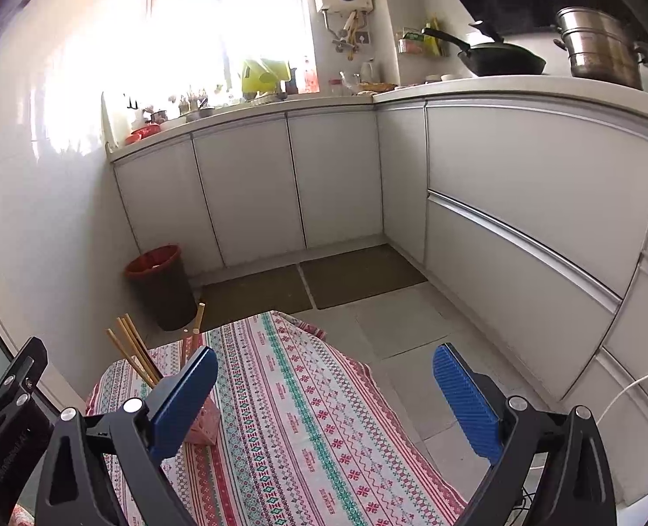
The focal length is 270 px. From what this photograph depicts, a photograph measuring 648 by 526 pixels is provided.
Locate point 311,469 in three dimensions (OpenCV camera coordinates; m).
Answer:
(-0.017, 0.285, 0.290)

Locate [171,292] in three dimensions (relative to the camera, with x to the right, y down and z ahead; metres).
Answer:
(-0.604, 0.113, 0.940)

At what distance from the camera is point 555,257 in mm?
418

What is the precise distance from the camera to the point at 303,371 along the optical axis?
0.461 meters

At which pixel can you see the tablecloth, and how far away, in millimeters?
[308,422], 363 millimeters

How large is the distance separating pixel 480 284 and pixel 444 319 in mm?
225

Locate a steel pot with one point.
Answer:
[601,47]

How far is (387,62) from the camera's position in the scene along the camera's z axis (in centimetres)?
123.9

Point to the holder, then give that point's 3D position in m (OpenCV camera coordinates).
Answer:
(206,426), at (-0.178, 0.243, 0.321)

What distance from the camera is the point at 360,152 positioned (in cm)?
113.7

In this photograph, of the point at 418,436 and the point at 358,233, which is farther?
the point at 358,233

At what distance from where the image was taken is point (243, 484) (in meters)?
0.270

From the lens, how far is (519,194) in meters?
0.490

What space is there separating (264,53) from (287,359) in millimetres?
1738

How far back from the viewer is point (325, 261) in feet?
4.414

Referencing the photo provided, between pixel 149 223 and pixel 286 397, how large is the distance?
1038 millimetres

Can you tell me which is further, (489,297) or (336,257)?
(336,257)

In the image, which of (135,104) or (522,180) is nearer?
(522,180)

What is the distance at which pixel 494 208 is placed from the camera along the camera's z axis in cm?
58.9

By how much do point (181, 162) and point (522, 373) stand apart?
144.2 centimetres

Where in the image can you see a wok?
(501, 60)
